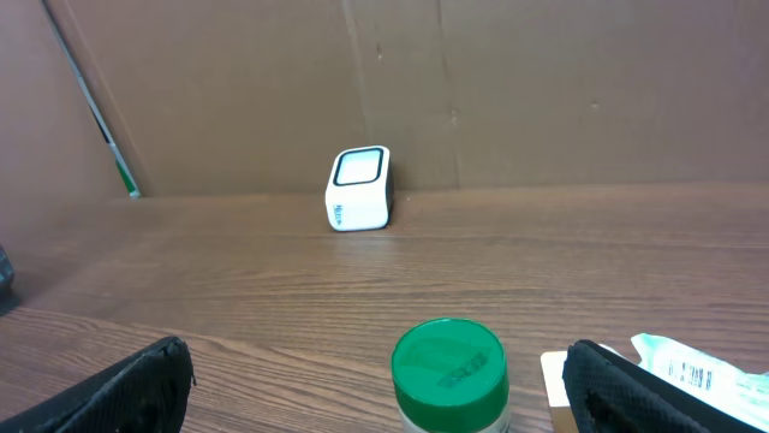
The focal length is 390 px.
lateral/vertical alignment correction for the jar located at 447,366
right by 3.7 centimetres and down by 9.6 centimetres

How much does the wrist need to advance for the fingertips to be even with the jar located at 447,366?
9.1 centimetres

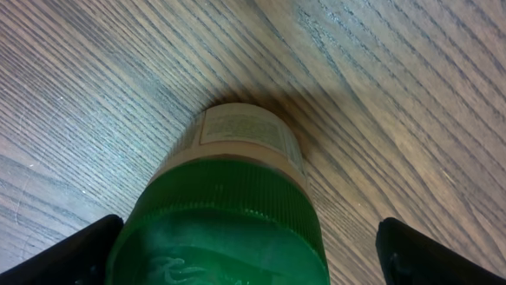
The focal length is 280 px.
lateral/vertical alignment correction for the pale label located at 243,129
left by 0.4 centimetres and up by 2.3 centimetres

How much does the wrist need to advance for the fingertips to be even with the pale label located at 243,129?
3.3 centimetres

